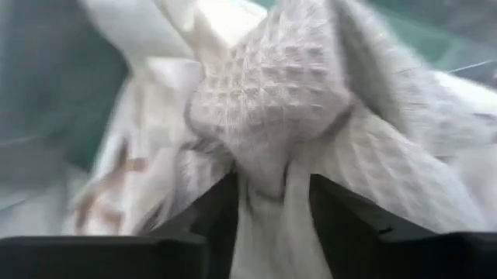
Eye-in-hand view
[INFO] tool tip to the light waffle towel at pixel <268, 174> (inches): 0.2
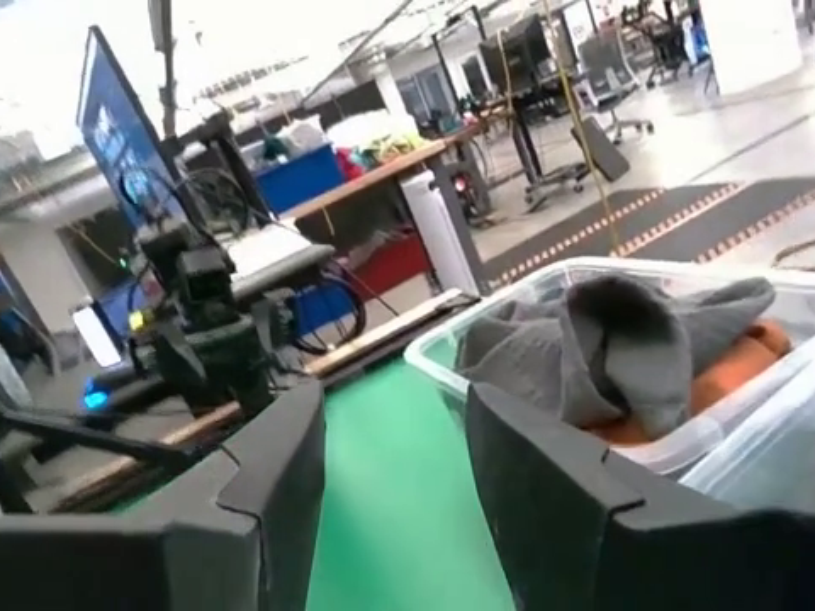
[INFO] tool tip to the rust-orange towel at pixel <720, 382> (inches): 9.4
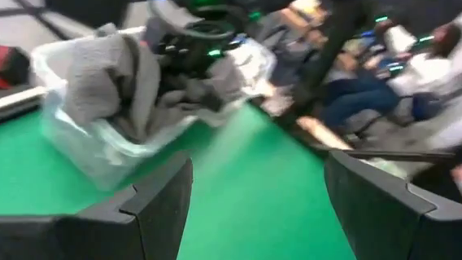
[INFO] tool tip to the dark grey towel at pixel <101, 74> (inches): 11.3
